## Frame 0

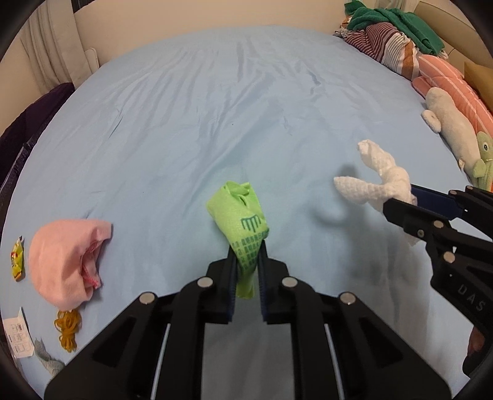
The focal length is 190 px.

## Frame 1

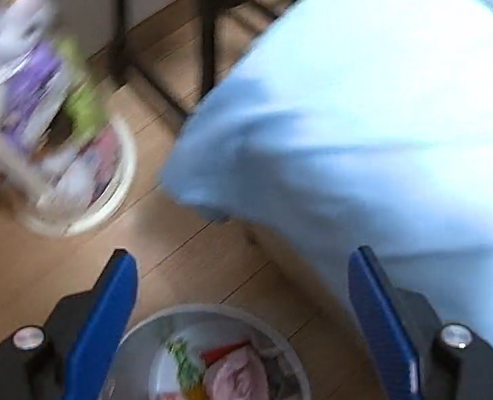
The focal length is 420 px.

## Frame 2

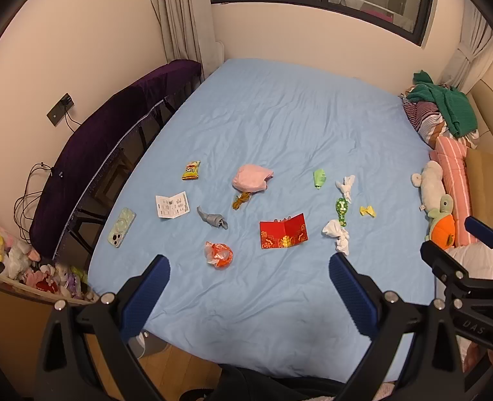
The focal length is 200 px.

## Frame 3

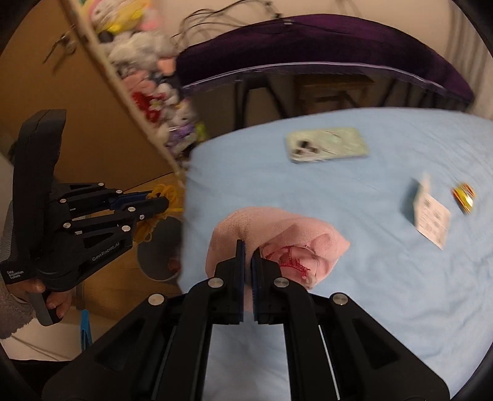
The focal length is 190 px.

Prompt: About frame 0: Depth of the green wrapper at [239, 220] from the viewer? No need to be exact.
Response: Roughly 103mm

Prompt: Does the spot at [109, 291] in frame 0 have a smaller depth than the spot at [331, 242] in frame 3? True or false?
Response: False

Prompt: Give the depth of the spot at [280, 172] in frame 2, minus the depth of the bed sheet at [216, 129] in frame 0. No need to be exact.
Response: 489mm

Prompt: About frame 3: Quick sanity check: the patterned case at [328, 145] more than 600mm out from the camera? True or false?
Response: False

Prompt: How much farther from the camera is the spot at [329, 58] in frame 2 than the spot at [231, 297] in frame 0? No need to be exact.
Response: 987mm

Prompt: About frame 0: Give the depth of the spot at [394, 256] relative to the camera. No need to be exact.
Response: Roughly 158mm

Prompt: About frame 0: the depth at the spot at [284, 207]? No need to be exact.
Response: Roughly 190mm

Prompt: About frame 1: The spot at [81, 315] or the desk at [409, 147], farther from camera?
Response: The desk at [409, 147]

